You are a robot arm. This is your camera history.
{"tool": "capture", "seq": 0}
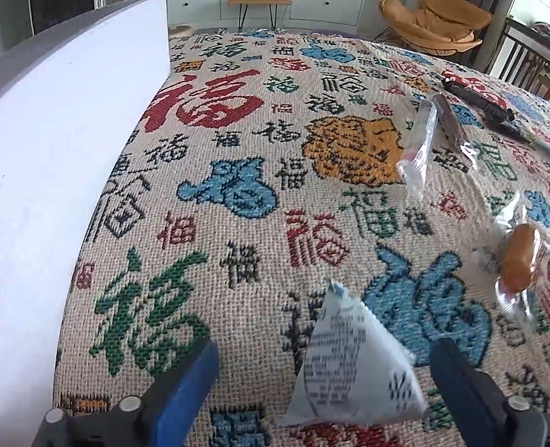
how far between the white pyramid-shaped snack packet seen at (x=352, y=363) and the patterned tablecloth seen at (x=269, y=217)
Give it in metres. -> 0.095 metres
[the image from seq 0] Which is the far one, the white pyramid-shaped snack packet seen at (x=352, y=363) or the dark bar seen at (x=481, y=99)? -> the dark bar
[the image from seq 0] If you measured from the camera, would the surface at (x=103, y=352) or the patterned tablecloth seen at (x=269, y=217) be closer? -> the surface at (x=103, y=352)
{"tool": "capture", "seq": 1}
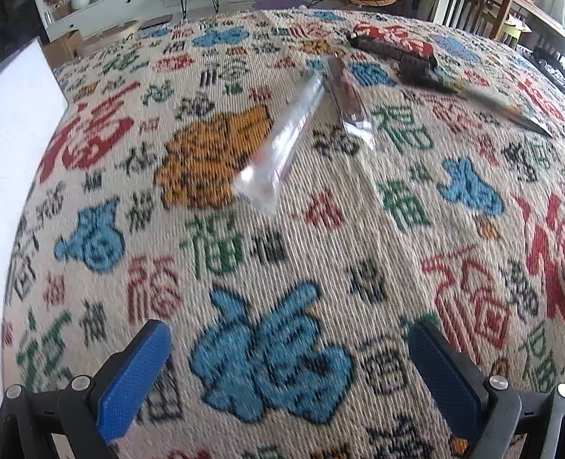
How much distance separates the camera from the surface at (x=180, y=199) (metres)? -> 0.162 metres
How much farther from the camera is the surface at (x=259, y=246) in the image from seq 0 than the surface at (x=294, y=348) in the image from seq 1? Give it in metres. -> 0.031 metres
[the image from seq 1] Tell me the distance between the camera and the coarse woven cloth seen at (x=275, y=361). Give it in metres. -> 0.117 metres
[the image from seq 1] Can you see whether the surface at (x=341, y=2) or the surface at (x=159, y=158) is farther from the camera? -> the surface at (x=341, y=2)
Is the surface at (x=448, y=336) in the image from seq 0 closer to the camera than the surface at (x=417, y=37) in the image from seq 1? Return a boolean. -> true
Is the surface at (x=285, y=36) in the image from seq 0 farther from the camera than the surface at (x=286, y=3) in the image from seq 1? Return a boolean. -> false
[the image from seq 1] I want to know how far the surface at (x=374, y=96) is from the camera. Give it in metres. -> 0.213 metres
